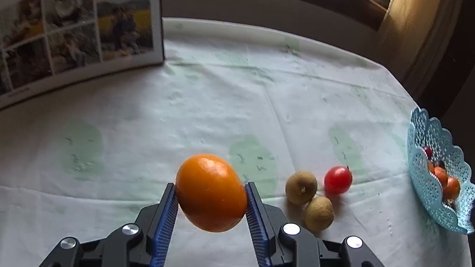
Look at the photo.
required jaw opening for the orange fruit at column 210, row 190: 0.033 meters.
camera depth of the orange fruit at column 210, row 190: 0.100 meters.
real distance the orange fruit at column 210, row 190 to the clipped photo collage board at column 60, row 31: 0.240 meters.
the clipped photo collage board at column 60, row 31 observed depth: 0.182 meters.
